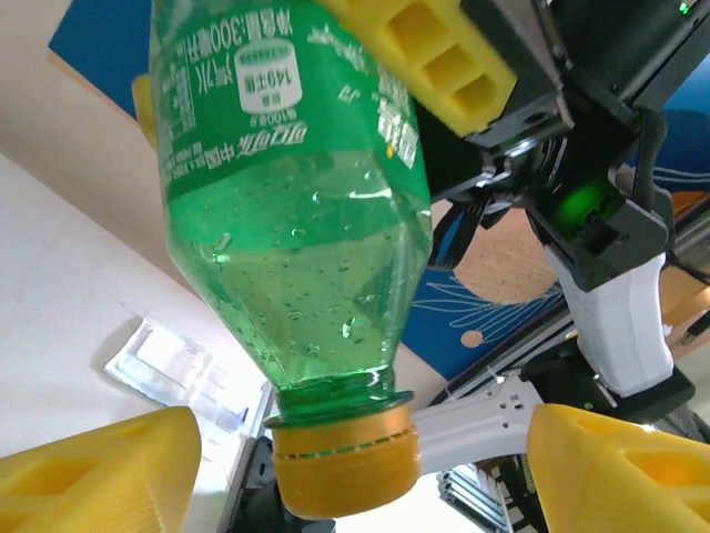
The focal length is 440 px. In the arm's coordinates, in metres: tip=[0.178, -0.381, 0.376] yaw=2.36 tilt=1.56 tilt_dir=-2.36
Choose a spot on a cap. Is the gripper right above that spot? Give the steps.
Cap: pixel (346, 458)
Spot straight below the gripper: (362, 428)
Error right in the image ≈ -0.006 m
Error up in the image ≈ -0.013 m
Image right, in the arm's axes = (cos(yaw), sin(yaw)) = (cos(2.36), sin(2.36)) = (-0.710, 0.704)
Image up, in the arm's axes = (-sin(yaw), cos(yaw)) = (-0.704, -0.710)
Move = error right × image right + error up × image up = -0.006 × (-0.710, 0.704) + (-0.013) × (-0.704, -0.710) = (0.013, 0.005) m
New position = tip + move = (0.178, -0.381) + (0.013, 0.005) = (0.191, -0.376) m
Distance to move = √(0.013² + 0.005²) = 0.014 m
Lined up (within 0.02 m)? 0.014 < 0.02, so yes
